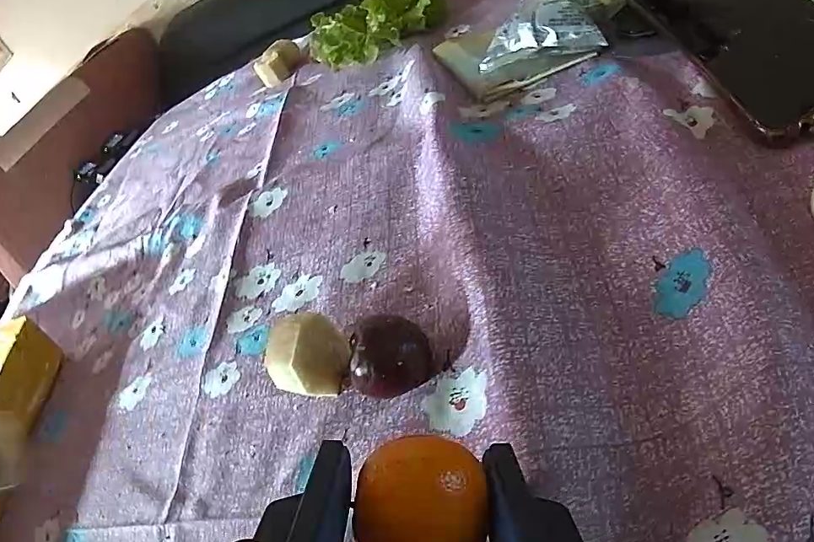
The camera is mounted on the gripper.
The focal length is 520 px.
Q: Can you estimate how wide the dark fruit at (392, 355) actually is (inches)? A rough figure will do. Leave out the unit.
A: 1
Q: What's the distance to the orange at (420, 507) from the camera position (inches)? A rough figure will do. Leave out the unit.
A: 4
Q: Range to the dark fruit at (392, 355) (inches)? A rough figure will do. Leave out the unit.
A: 6
